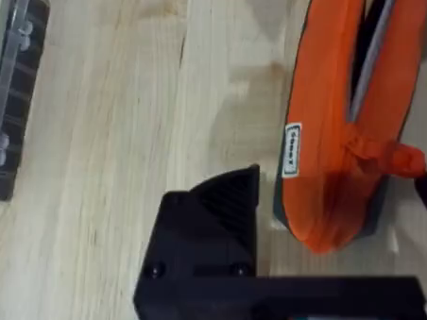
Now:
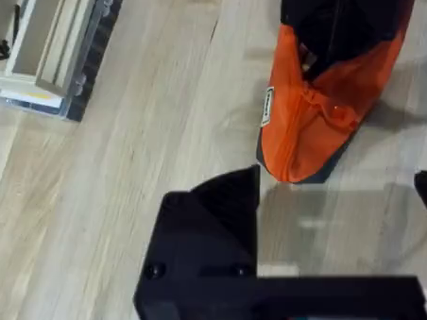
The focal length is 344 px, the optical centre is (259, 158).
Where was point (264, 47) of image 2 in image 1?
[257, 64]
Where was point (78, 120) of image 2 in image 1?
[6, 198]
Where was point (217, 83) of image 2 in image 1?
[200, 119]
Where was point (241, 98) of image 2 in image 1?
[236, 135]
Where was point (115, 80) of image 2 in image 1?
[53, 135]
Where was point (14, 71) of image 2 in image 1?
out of view
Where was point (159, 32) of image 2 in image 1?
[105, 62]
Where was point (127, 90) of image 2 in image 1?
[72, 146]
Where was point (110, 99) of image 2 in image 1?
[49, 162]
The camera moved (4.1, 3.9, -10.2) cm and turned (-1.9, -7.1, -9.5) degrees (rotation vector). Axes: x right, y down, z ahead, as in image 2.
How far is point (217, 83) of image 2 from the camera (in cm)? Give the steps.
Same point in image 1: (200, 119)
Lens distortion: small
Without the rotation = (200, 119) rotated by (1.9, 7.1, 9.5) degrees = (251, 102)
Parallax in x = 251 − 217 = 34 px
Pixels from centre = 251 − 259 = -8 px
Depth = (focal length × move right − pixels from centre × move ahead) / parallax = (344 × 4.1 − (-8) × (-10.2)) / 34 = (1410.4 − 81.6) / 34 = 1328.8 / 34 = 39.1 cm
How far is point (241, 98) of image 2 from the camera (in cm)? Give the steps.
Same point in image 1: (236, 135)
Lens distortion: small
Without the rotation = (236, 135) rotated by (1.9, 7.1, 9.5) degrees = (284, 124)
Parallax in x = 284 − 241 = 43 px
Pixels from centre = 284 − 259 = 25 px
Depth = (focal length × move right − pixels from centre × move ahead) / parallax = (344 × 4.1 − 25 × (-10.2)) / 43 = (1410.4 − (-255)) / 43 = 1665.4 / 43 = 38.7 cm
